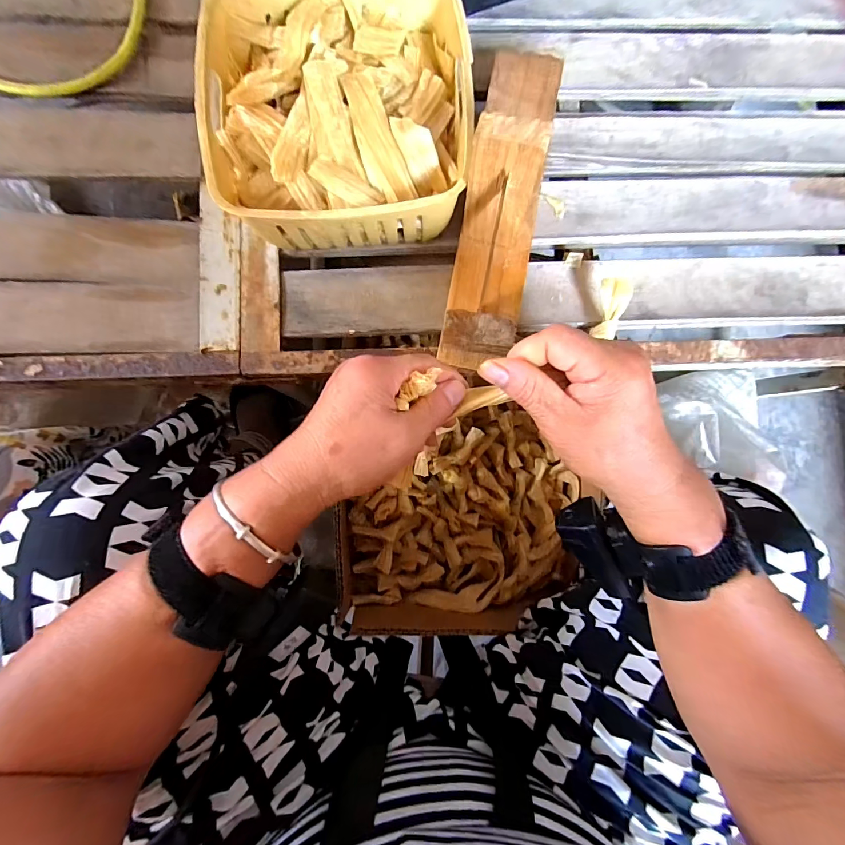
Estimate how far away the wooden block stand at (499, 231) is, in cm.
29.1
